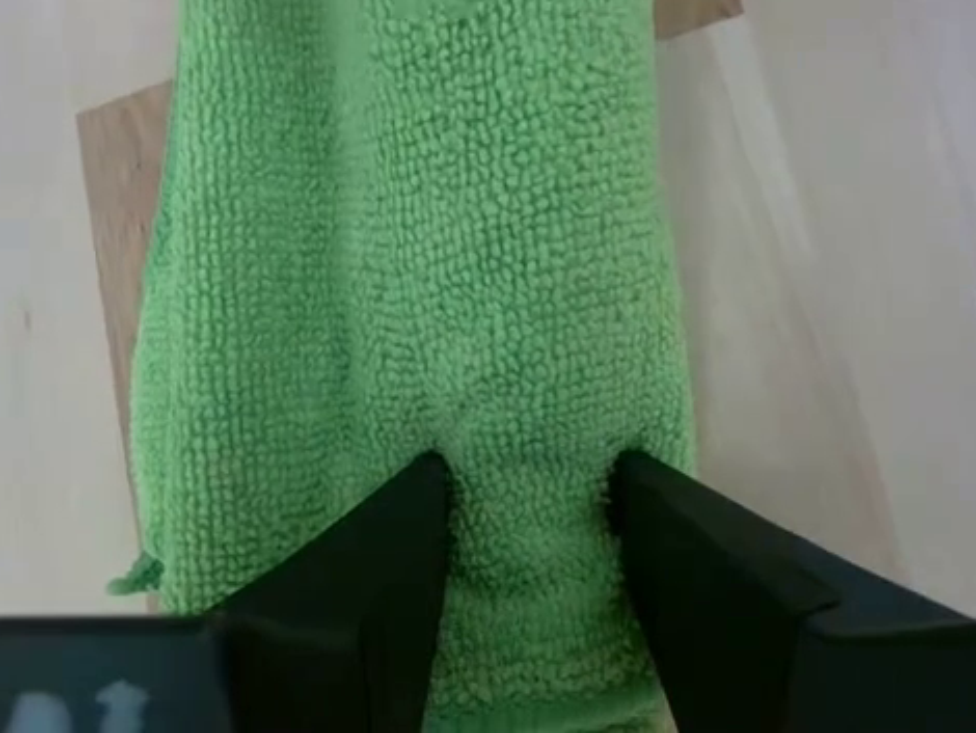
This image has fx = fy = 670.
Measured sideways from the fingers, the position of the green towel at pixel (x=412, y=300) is 2 cm to the left.
